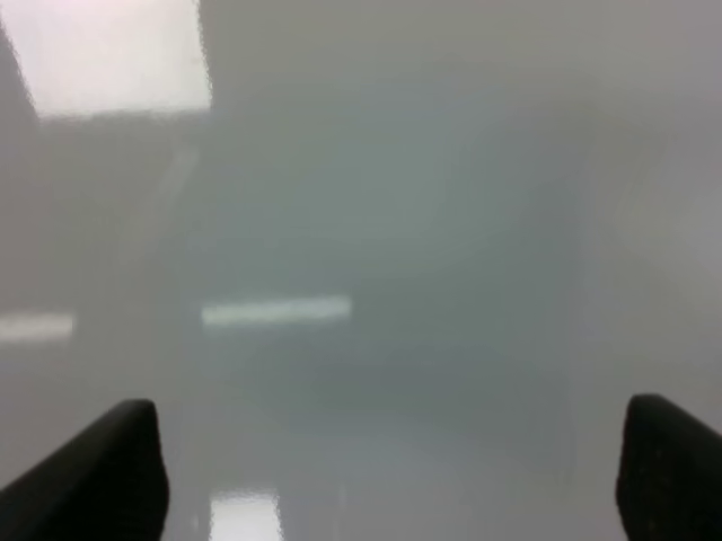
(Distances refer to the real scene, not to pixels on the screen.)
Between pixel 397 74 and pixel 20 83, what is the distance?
0.442 feet

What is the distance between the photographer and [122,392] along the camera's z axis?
11.25 inches

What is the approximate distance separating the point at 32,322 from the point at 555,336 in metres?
0.215

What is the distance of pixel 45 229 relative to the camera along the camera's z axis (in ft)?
0.873

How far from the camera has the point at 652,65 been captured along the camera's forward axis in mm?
261

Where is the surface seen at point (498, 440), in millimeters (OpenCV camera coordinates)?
(59, 73, 300)

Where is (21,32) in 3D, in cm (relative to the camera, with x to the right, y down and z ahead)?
(-11.9, -8.3, 24.1)

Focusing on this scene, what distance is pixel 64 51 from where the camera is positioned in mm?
244

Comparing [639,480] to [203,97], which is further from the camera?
[203,97]

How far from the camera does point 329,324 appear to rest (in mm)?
289

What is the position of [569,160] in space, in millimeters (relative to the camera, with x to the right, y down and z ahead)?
(80, -43, 269)

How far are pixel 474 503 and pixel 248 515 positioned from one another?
9.7 cm

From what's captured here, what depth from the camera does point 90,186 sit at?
0.264 metres

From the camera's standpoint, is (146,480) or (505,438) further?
(505,438)

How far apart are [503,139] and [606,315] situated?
0.294ft

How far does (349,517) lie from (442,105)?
17.7cm

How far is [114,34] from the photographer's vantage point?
0.243 m

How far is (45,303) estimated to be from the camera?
276mm

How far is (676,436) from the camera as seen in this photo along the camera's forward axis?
101 millimetres

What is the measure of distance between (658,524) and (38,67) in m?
0.239

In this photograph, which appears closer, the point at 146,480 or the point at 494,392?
the point at 146,480
